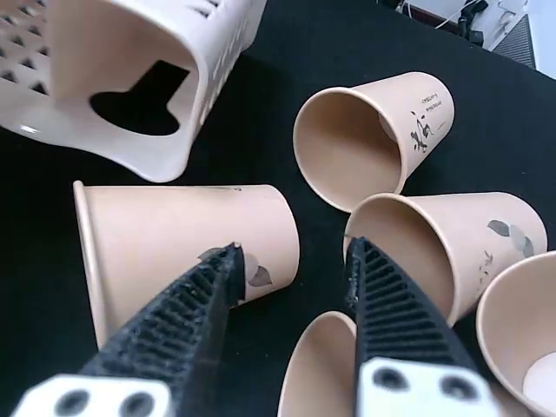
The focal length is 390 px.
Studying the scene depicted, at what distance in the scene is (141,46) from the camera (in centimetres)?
26.3

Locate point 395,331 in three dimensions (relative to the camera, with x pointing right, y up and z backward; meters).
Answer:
(0.028, -0.030, -0.092)

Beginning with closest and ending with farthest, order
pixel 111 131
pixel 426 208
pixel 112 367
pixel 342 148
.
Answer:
pixel 112 367, pixel 426 208, pixel 111 131, pixel 342 148

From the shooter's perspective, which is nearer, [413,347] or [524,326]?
[413,347]

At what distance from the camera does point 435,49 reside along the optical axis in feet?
1.143

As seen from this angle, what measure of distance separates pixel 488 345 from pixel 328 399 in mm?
76

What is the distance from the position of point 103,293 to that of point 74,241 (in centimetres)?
8.3

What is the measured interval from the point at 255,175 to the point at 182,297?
15.2 centimetres

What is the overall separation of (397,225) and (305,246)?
54mm

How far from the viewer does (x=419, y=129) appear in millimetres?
205

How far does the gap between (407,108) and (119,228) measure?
0.493ft

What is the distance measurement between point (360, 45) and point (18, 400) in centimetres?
33.1

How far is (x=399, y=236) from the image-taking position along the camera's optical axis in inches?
8.48

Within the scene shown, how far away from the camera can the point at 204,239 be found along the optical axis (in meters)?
0.160

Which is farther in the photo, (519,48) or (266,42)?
(519,48)

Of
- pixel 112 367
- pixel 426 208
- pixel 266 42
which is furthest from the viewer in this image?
pixel 266 42

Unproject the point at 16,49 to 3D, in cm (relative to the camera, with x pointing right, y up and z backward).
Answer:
(-13.0, 7.8, -20.0)

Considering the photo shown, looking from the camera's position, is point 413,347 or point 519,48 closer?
point 413,347

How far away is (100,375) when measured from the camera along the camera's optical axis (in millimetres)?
80

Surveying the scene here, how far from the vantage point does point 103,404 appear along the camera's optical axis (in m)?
0.072

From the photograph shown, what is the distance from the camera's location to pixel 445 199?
187 mm

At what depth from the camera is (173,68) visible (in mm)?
272

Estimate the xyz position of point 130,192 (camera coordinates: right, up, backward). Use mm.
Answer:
(-59, 5, -162)
